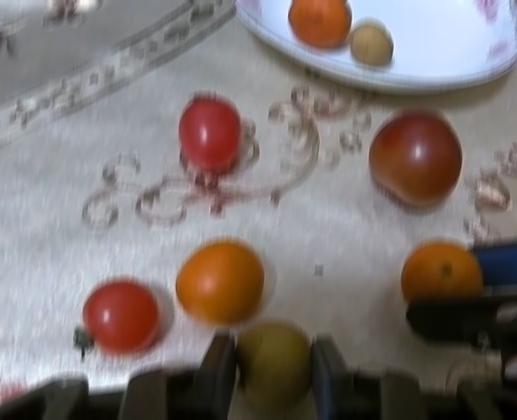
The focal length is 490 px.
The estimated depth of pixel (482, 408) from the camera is 79 mm.
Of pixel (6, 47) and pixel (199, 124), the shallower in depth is pixel (199, 124).
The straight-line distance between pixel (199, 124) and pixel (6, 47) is 172 mm.
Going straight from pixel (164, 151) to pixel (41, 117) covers 78 mm.
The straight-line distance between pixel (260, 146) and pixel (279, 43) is 54 mm.
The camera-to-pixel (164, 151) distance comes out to 235 mm.
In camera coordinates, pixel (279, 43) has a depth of 235 mm.
